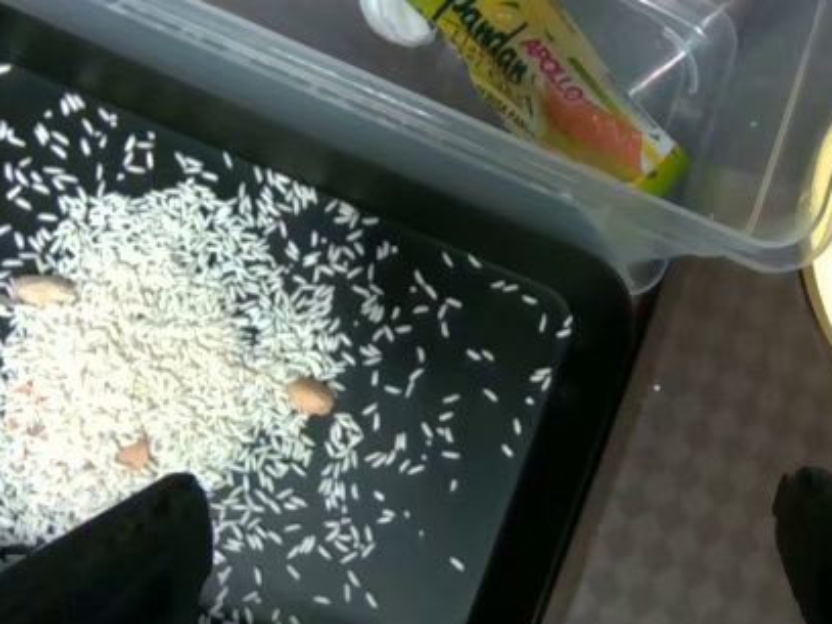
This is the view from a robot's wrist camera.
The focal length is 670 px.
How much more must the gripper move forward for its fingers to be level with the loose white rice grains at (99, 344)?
Looks like 0.133 m.

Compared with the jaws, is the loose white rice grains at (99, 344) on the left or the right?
Left, that's it.

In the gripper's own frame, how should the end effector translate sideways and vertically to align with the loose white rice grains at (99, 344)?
Move 0.141 m left and 0.058 m down.

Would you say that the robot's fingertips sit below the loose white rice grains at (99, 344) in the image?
Yes.

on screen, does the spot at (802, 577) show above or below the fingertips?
The spot at (802, 577) appears below the fingertips in the picture.

